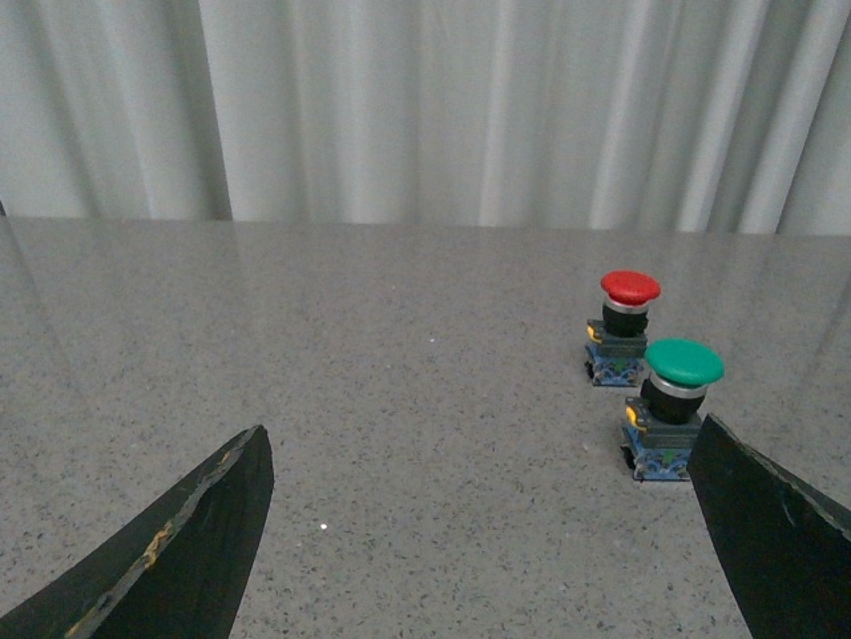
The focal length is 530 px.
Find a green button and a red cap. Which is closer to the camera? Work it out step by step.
Green button: at (684, 362), depth ≈ 26.6 cm
Red cap: at (628, 286), depth ≈ 34.5 cm
Depths: 26.6 < 34.5
Answer: green button
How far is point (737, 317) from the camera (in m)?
0.469
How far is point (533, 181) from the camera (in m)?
0.659
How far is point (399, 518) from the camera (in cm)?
27.2
